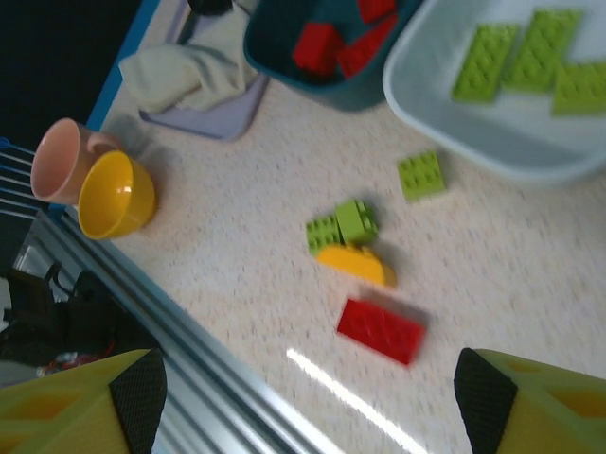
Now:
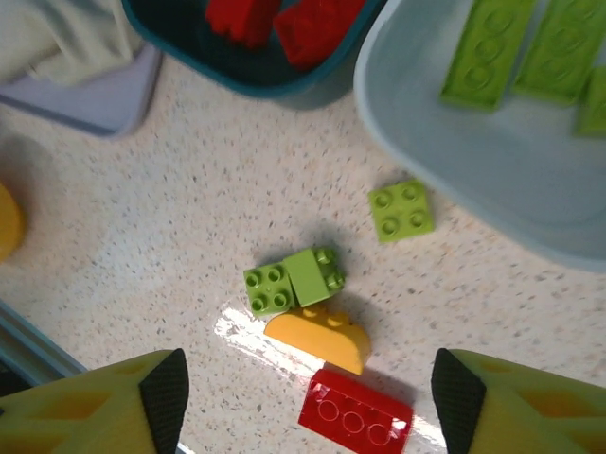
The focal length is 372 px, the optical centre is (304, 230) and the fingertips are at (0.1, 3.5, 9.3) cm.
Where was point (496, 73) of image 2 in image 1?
[492, 77]
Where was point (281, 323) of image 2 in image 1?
[330, 253]
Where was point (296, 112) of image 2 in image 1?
[353, 117]
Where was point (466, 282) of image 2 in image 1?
[472, 230]
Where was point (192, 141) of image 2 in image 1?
[278, 141]
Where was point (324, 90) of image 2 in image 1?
[368, 93]
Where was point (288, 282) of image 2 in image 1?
[336, 225]
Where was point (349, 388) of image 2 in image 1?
[377, 306]
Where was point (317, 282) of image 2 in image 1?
[357, 223]
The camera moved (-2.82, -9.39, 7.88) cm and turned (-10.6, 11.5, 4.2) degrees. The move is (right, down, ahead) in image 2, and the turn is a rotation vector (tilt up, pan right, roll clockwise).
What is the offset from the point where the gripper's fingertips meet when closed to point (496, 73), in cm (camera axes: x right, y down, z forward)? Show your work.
Same point in image 1: (492, 77)
Lens distortion: small
Without the rotation = (492, 77) rotated by (10.6, -11.5, -4.2) degrees = (405, -7)
Disparity in x = 405 - 496 = -91 px
Pixels from centre = 405 - 304 = 101 px
Depth = (focal length × move right - pixels from centre × move ahead) / disparity = (372 × (-2.82) - 101 × 7.88) / (-91) = (-1049.04 - 795.88) / (-91) = -1844.92 / (-91) = 20.3 cm
Right of the camera ≈ 10.6 cm
Down from the camera ≈ -8.7 cm
Offset = (right, down, depth) - fingertips = (10.6, -8.7, 20.3) - (0.1, 3.5, 9.3) = (10.5, -12.2, 11.0) cm
If I closed now, would that point be between the fingertips? no
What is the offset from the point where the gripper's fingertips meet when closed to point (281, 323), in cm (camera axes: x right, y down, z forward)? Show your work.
Same point in image 1: (330, 253)
Lens distortion: small
Without the rotation = (330, 253) rotated by (10.6, -11.5, -4.2) degrees = (254, 184)
Disparity in y = 184 - 323 = -139 px
Pixels from centre = 184 - 230 = -46 px
Depth = (focal length × move down - pixels from centre × move ahead) / disparity = (372 × (-9.39) - (-46) × 7.88) / (-139) = (-3493.08 - (-362.48)) / (-139) = -3130.6 / (-139) = 22.5 cm
Right of the camera = (x - centre x) × depth / focal length = (281 - 304) × 22.5 / 372 = -1.4 cm
Down from the camera = (y - centre y) × depth / focal length = (323 - 230) × 22.5 / 372 = 5.6 cm
Offset = (right, down, depth) - fingertips = (-1.4, 5.6, 22.5) - (0.1, 3.5, 9.3) = (-1.5, 2.1, 13.2) cm
If I closed now, would that point be between the fingertips? no
